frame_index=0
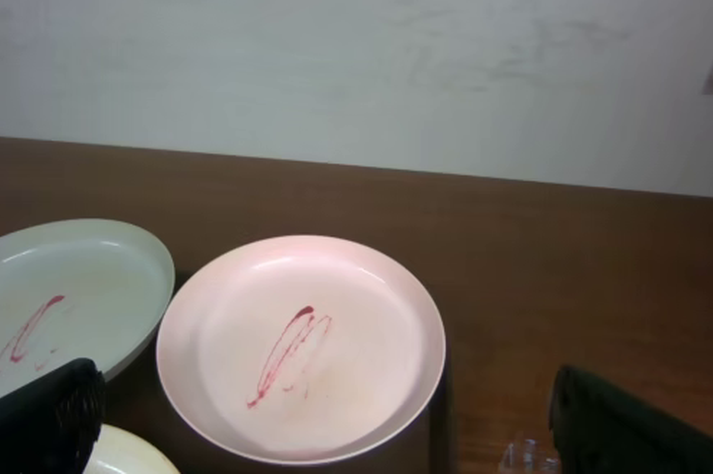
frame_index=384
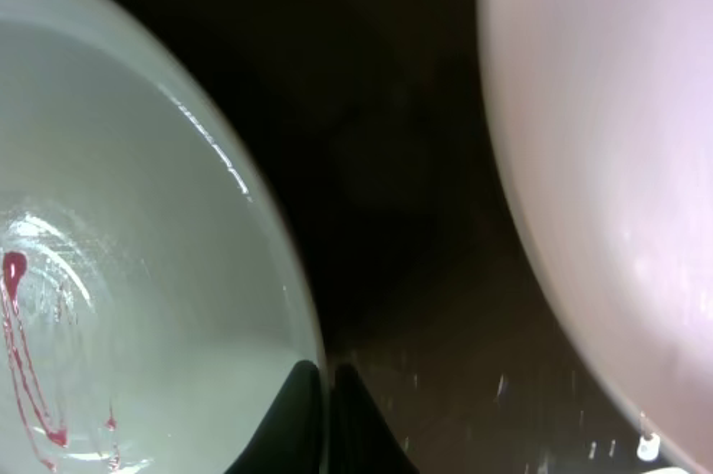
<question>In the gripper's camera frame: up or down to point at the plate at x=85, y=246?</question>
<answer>up</answer>
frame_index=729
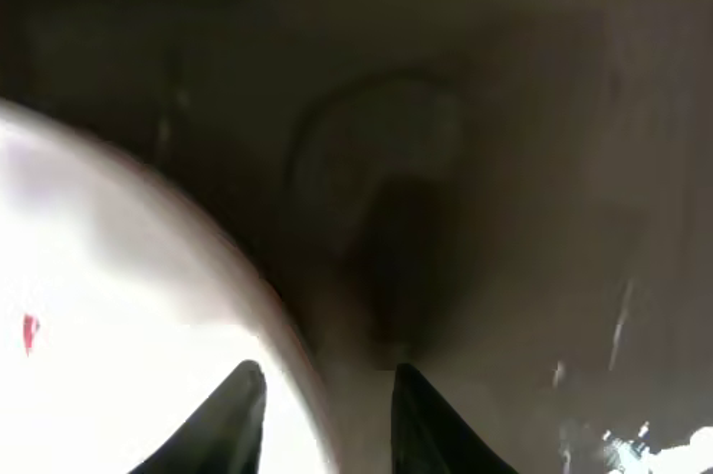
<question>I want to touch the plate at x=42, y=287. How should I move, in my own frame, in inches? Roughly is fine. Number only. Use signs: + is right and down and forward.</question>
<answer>-3, +0, +1</answer>
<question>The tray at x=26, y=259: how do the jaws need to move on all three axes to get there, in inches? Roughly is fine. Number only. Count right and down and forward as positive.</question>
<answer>-3, -1, +1</answer>
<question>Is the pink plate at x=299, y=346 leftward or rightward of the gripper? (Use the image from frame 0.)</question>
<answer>left</answer>
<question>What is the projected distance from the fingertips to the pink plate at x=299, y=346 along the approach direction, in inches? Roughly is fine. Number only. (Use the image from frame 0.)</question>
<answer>7</answer>
